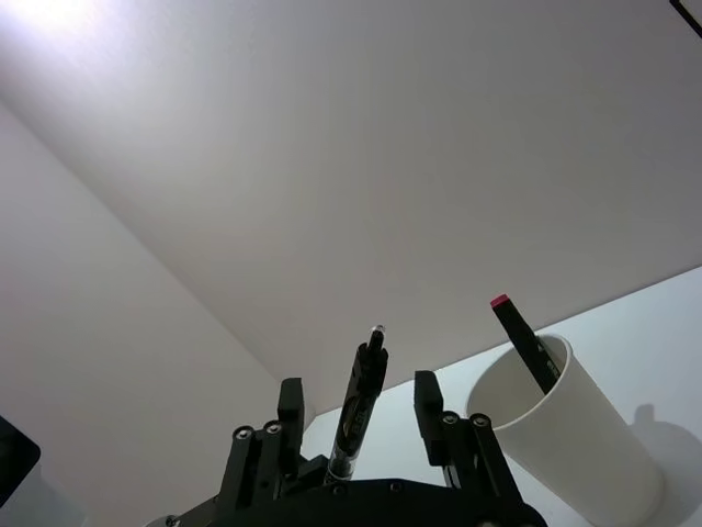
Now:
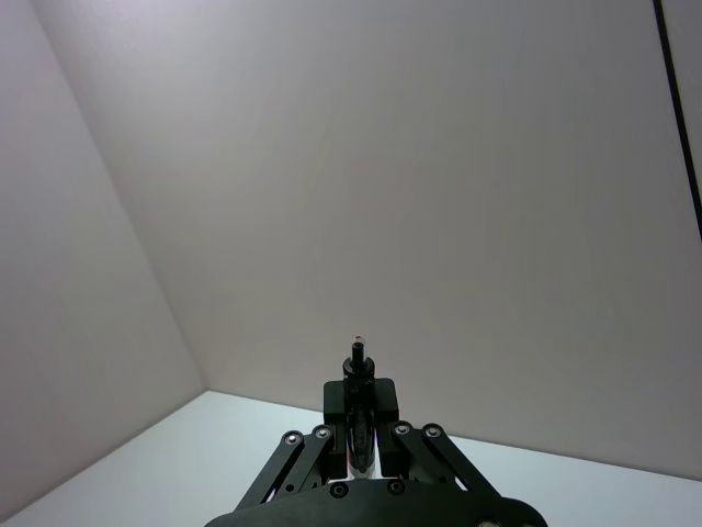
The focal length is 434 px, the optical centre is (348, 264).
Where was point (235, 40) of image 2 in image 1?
[210, 71]
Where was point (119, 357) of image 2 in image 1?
[221, 404]
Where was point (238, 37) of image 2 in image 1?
[212, 68]
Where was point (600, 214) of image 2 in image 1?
[570, 36]
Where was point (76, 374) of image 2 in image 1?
[192, 430]
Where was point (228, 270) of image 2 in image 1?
[283, 281]
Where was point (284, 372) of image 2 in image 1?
hidden
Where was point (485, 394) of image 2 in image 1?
[553, 265]
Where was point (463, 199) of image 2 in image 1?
[450, 94]
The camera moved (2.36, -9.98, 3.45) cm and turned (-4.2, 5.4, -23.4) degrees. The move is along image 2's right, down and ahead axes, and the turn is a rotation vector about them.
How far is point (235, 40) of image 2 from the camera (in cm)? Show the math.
Match in image 1: (210, 71)
Lens distortion: small
Without the rotation = (210, 71) rotated by (4.2, -5.4, 23.4) degrees = (260, -24)
Disparity in y = -24 - 40 = -64 px
Pixels from centre = -24 - 264 = -288 px
Depth = (focal length * move down - pixels from centre * move ahead) / disparity = (434 * (-9.98) - (-288) * 3.45) / (-64) = (-4331.32 - (-993.6)) / (-64) = -3337.72 / (-64) = 52.2 cm
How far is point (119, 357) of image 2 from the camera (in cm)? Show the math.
Match in image 1: (221, 404)
Lens distortion: small
Without the rotation = (221, 404) rotated by (4.2, -5.4, 23.4) degrees = (138, 304)
Disparity in y = 304 - 357 = -53 px
Pixels from centre = 304 - 264 = 40 px
Depth = (focal length * move down - pixels from centre * move ahead) / disparity = (434 * (-9.98) - 40 * 3.45) / (-53) = (-4331.32 - 138) / (-53) = -4469.32 / (-53) = 84.3 cm
